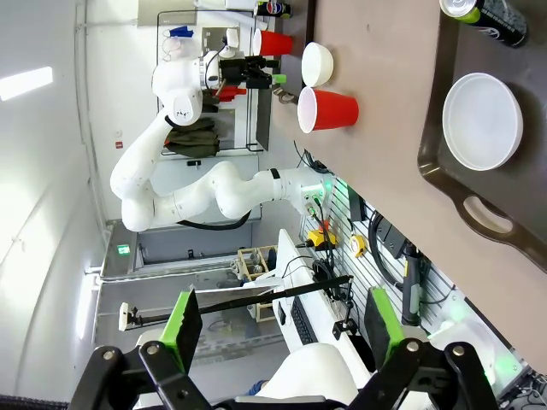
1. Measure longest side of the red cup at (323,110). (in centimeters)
13.1
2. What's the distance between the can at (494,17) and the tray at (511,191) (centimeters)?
20.7
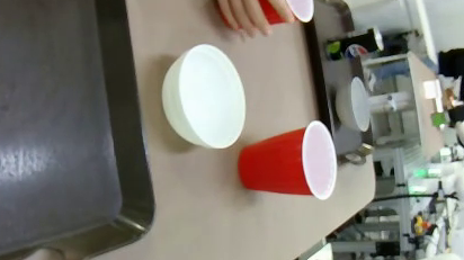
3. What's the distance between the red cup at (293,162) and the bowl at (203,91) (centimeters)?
13.2
